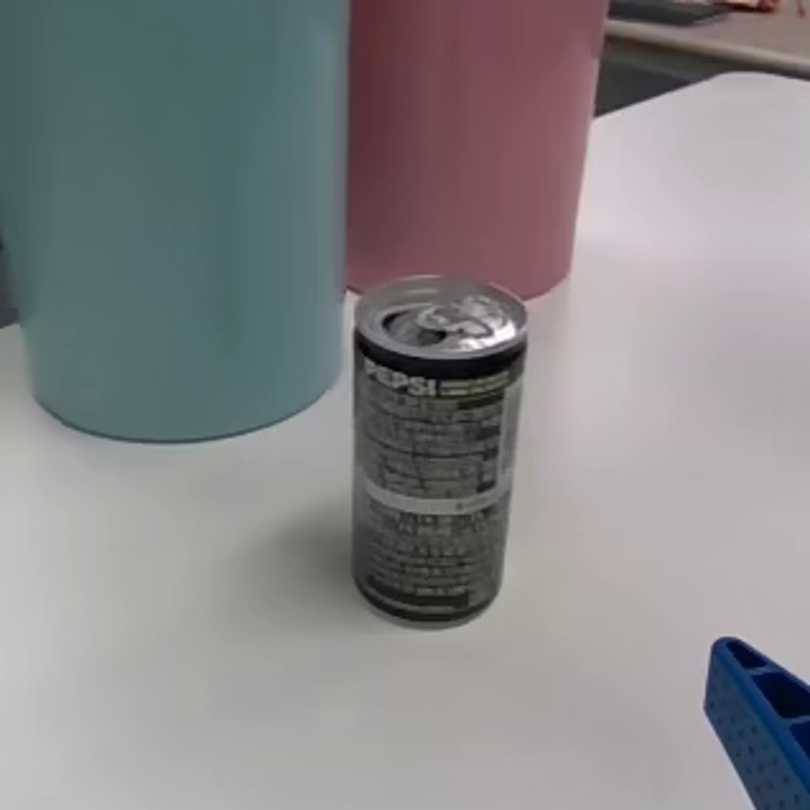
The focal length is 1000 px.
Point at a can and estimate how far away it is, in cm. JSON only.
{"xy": [436, 385], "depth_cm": 28.2}
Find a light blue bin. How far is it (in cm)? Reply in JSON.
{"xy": [161, 87], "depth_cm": 34.6}
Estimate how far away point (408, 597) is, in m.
0.32
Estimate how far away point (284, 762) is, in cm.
27.7
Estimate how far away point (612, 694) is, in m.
0.30
